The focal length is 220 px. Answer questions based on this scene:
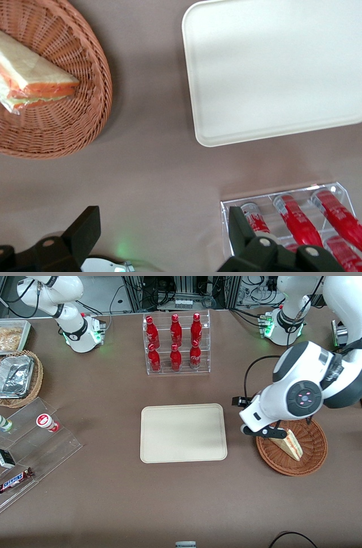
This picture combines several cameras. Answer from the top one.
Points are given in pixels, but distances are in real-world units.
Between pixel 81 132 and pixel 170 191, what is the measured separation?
0.816 ft

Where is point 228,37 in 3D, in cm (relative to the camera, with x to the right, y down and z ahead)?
(7.8, -17.2, 37.1)

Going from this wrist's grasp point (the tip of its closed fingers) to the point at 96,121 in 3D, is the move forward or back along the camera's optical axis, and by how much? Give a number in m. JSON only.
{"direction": "forward", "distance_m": 0.210}

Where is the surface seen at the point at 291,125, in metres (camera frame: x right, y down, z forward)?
(0.235, -0.029, 0.468)

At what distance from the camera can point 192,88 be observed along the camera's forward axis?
41.0cm

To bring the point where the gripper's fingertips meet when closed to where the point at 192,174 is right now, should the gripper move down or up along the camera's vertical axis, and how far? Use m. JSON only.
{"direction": "down", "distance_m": 0.030}

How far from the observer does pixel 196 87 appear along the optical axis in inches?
16.11

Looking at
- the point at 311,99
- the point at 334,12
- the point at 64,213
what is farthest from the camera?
the point at 64,213

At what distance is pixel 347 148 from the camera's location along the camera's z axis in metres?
0.513

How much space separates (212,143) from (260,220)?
0.747 feet

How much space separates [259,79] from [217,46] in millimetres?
103

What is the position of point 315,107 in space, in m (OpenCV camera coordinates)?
(0.274, -0.065, 0.450)

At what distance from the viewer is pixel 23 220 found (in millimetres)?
542

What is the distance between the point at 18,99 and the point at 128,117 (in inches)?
7.28

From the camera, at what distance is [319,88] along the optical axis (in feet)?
1.411

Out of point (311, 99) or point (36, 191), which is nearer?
point (311, 99)

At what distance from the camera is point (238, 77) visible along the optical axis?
0.406 meters

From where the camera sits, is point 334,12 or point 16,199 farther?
point 16,199

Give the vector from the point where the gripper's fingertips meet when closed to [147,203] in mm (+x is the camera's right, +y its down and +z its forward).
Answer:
(-75, 109, 385)

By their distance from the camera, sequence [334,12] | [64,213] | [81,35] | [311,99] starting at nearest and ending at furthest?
[81,35], [334,12], [311,99], [64,213]

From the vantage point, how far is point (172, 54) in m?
0.378

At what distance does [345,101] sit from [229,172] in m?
0.283

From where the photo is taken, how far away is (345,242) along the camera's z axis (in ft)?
1.491

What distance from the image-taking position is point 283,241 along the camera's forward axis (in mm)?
637

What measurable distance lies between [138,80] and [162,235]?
432 mm

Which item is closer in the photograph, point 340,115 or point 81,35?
point 81,35

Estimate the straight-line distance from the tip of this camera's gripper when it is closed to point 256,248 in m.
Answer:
0.079
